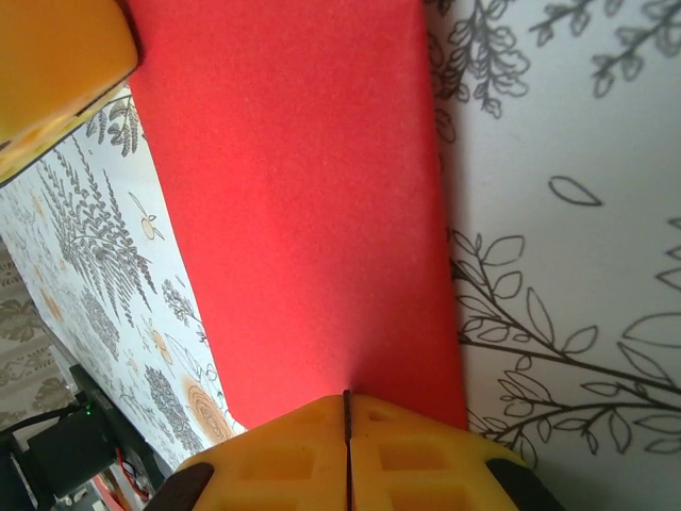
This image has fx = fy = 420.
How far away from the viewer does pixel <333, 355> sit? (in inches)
roughly 3.4 in
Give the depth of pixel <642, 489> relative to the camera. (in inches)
roughly 2.1 in
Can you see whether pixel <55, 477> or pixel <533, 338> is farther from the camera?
pixel <55, 477>
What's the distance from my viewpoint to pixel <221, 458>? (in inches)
roughly 2.5 in
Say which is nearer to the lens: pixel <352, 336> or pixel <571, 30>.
pixel <571, 30>
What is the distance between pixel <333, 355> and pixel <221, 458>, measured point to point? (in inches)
roughly 1.2 in
